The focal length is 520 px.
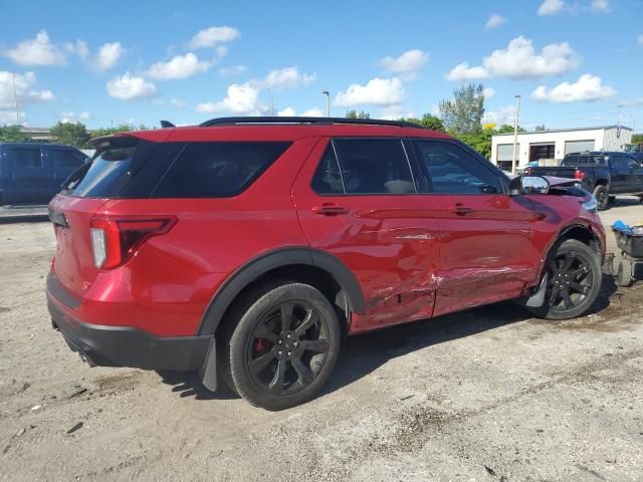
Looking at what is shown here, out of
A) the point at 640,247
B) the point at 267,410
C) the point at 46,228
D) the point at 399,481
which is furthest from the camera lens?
the point at 46,228

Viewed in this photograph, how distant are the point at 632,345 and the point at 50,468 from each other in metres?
4.41

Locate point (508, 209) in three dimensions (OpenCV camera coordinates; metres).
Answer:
(1.58, -0.27, 4.34)

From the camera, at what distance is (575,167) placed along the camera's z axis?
16922 millimetres

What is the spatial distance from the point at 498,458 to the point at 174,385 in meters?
2.20

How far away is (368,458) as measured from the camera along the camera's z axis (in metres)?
2.78

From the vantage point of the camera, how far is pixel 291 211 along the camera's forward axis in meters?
3.18

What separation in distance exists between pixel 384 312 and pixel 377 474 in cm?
124

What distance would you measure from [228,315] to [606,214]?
1538 centimetres

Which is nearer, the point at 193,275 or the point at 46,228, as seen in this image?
the point at 193,275

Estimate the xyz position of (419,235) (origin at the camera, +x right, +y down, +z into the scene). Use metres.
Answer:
(0.70, -0.04, 3.71)

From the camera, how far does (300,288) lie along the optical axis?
3.24 metres

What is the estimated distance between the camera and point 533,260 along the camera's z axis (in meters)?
4.58

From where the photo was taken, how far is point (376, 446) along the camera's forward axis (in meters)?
2.89

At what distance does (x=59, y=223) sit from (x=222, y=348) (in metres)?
1.29

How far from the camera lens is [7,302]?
5.76 metres

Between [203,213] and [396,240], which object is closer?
[203,213]

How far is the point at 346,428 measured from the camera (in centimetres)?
309

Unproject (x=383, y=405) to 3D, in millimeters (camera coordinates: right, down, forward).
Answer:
(404, 1074, 3367)

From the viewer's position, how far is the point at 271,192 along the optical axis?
315 centimetres

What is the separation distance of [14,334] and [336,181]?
341 centimetres

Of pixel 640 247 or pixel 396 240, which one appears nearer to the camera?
pixel 396 240

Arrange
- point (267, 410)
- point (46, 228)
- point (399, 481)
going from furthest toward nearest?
point (46, 228)
point (267, 410)
point (399, 481)
